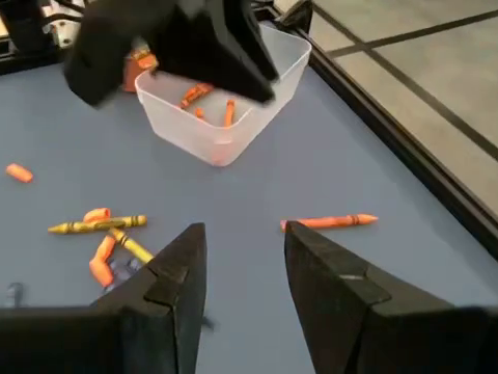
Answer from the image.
(1) How far ahead of the fingertips, along the gripper's axis, is the orange crayon @ (353, 219)?
(A) 19.2 cm (B) 33.5 cm
Solution: (A)
(2) The orange crayon @ (353, 219): left or right of the hand?
(A) left (B) right
Solution: (B)
(3) How far off is the yellow crayon @ (125, 240) from whoever took this picture?
(A) 138.1 cm (B) 83.8 cm (C) 50.8 cm (D) 30.8 cm
Solution: (D)
